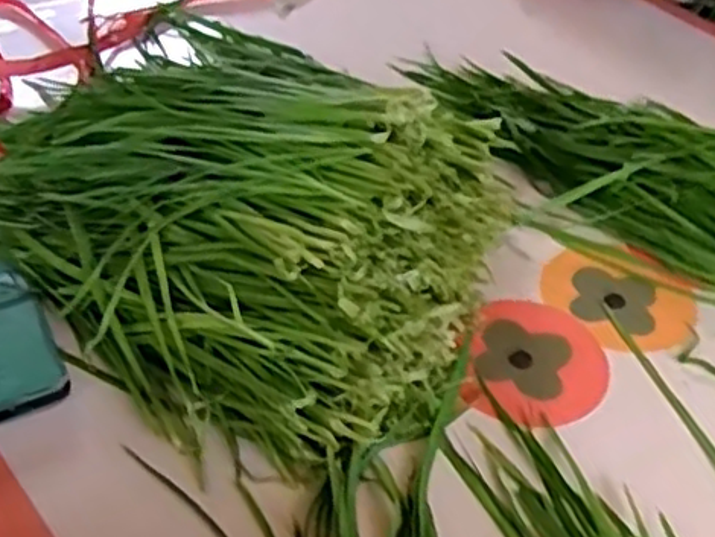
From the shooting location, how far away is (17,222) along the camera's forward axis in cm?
51.3

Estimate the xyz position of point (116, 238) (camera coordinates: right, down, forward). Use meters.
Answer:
(-0.133, -0.017, 0.484)

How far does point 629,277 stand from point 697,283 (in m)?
0.043

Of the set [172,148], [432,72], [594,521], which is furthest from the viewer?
[432,72]

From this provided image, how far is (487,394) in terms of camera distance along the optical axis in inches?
19.78

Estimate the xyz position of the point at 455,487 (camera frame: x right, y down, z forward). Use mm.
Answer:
(51, 113, 457)

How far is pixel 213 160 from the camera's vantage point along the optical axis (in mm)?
487

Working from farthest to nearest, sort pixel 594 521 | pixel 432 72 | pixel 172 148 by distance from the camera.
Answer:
pixel 432 72 → pixel 172 148 → pixel 594 521

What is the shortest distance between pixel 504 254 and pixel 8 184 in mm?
318

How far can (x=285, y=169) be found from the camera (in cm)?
47.2

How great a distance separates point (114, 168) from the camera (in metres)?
0.503

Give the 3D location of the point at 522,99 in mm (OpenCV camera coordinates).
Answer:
(123, -126, 676)

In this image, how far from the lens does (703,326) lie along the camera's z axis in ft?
1.842

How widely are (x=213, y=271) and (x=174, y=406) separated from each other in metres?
0.077

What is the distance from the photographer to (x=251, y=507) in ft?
1.459

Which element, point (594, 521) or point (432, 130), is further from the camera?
point (432, 130)

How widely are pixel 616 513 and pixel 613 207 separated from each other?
233mm

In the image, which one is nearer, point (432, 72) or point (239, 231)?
point (239, 231)

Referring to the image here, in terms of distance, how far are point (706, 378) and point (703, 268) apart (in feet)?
0.300

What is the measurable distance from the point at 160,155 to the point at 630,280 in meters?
0.310

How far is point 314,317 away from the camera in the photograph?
1.464ft

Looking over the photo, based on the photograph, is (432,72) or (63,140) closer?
(63,140)

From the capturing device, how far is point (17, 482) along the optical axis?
0.432 meters
